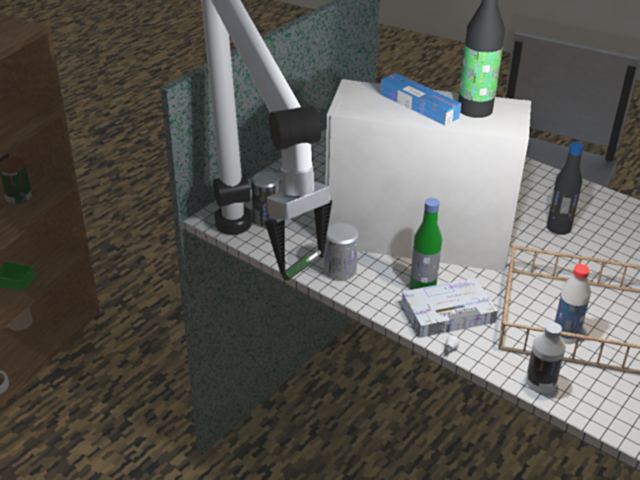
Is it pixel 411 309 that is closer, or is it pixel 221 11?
pixel 221 11

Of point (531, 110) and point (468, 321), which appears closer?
point (468, 321)

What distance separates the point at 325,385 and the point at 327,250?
3.454 ft

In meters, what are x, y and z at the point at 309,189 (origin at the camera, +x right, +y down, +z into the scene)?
(-0.018, -0.088, 1.591)

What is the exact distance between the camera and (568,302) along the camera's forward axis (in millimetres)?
1824

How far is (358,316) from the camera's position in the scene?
1957mm

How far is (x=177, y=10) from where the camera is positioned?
17.262ft

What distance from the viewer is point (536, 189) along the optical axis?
233.3cm

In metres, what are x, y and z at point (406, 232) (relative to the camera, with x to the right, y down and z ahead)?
(0.195, -0.017, 2.060)

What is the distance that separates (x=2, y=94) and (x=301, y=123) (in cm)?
158.1

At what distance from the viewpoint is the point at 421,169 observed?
6.404 feet

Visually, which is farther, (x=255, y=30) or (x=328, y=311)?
(x=328, y=311)

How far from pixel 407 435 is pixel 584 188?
0.950 m

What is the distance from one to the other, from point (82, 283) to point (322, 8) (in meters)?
1.364

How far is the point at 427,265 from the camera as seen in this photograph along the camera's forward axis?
194.4cm

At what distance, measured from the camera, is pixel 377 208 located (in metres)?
2.037

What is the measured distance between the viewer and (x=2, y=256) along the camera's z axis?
3.007 metres
